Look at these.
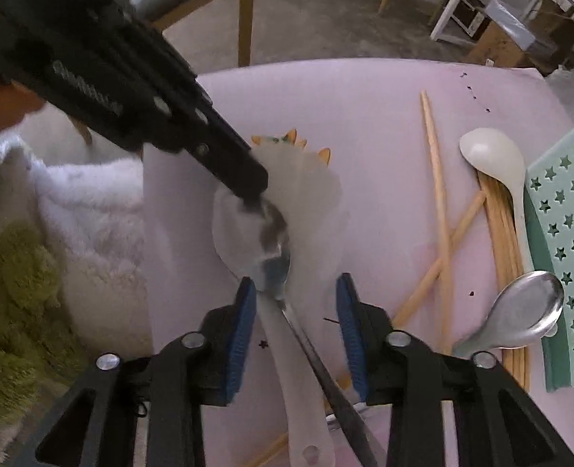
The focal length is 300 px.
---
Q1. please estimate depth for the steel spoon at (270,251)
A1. 139 mm

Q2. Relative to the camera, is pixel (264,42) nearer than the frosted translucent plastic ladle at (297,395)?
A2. no

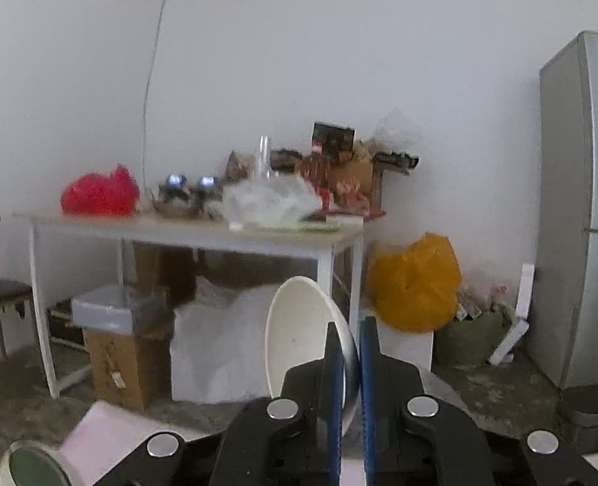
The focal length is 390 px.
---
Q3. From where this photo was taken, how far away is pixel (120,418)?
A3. 475 mm

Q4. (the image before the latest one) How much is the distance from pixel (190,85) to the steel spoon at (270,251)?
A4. 94 mm

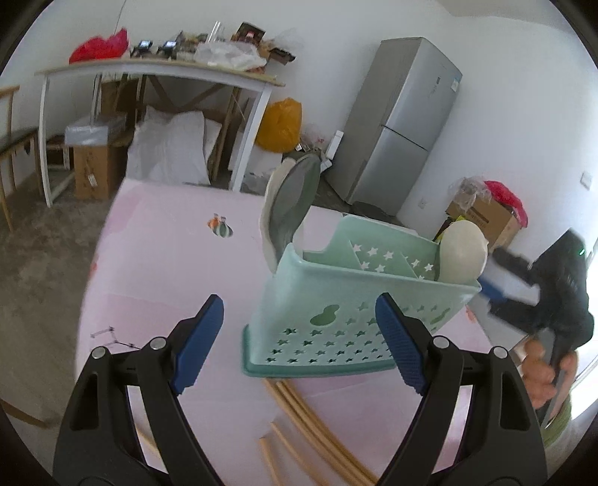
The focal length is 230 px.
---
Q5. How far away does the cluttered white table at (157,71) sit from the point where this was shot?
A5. 511 mm

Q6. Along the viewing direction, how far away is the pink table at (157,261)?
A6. 229 mm

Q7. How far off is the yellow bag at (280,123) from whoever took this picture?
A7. 1442 mm

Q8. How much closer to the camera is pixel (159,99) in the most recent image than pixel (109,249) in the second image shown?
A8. 907 mm

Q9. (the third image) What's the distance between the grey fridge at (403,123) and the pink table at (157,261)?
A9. 1838 mm

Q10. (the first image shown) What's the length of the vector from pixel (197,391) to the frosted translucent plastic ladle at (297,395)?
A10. 76 mm

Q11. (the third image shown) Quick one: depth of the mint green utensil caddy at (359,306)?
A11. 131 mm

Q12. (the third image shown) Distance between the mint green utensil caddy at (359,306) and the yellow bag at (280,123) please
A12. 1559 mm

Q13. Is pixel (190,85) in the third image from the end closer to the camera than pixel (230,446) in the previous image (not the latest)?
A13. no

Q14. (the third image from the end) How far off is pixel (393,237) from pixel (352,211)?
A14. 28 mm

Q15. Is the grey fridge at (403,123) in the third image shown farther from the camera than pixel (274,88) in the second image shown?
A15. no

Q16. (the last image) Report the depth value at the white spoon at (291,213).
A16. 132 mm

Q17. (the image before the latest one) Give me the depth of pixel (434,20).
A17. 1870 mm

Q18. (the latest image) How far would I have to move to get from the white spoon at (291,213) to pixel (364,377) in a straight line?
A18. 193 mm

